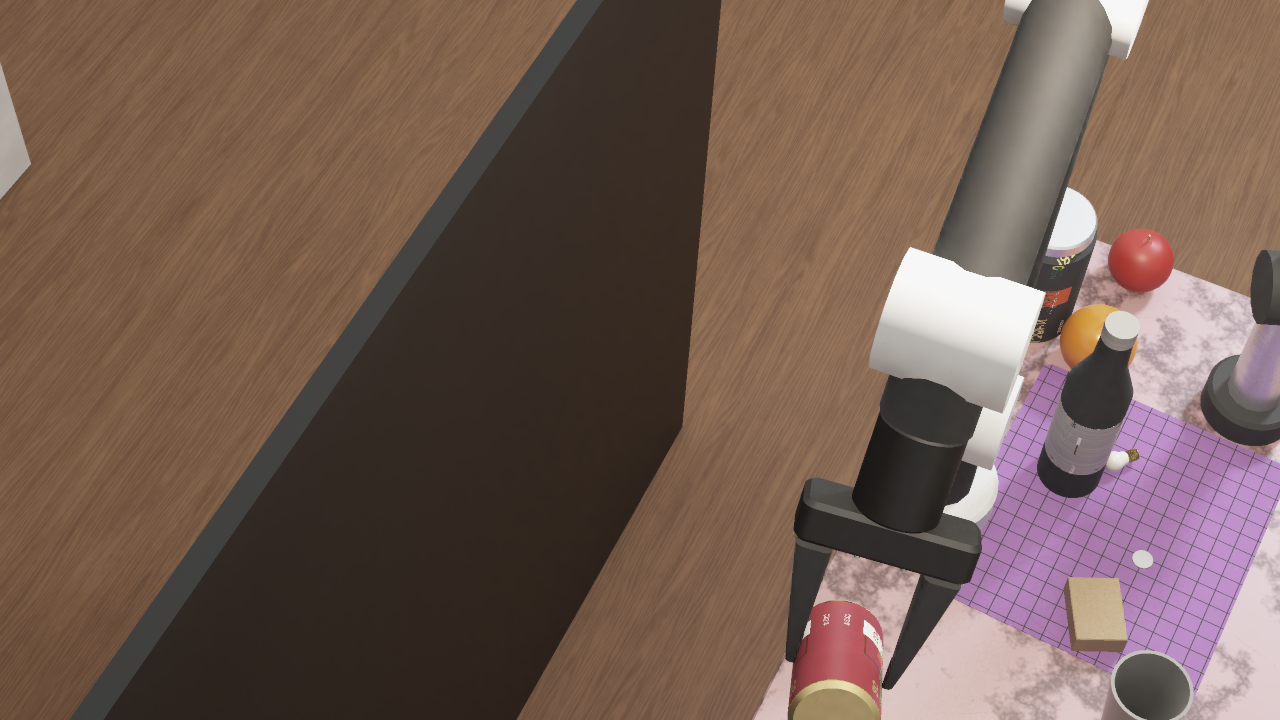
Checking: how far is the can at [838, 665] from my camera right now? Spell it out. One hundred fifty-one centimetres
Checking: how far is the bulb at [1121, 459] from my camera right now? Spell it out. One hundred ninety-eight centimetres
Checking: how far is the box at [1095, 614] from my camera right now? Spell it out. One hundred eighty-eight centimetres
Checking: how far is the coin at [1142, 559] from my camera right now? Spell it out. One hundred ninety-four centimetres
Checking: how far is the surface at [404, 86] from my camera right now? Spell it out. Three hundred thirteen centimetres
Checking: how far is the surface at [357, 325] from my camera right now? Spell it out. One hundred sixty centimetres
depth check: the surface at [1213, 320] beyond the surface at [838, 522]? Yes or no? Yes
